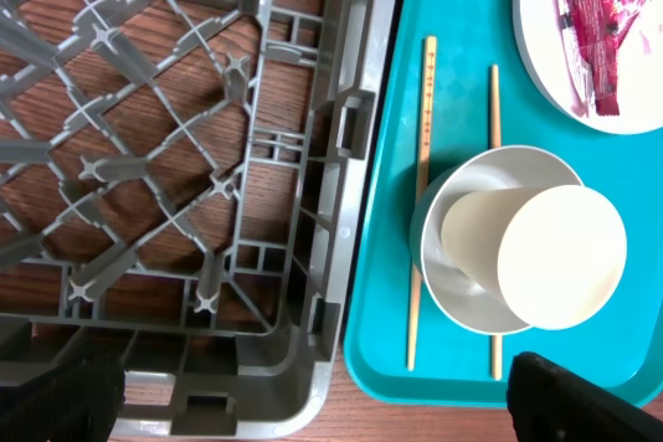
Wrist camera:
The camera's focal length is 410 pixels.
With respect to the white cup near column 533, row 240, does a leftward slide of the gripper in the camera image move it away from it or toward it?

away from it

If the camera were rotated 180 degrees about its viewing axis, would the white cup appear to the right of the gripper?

no

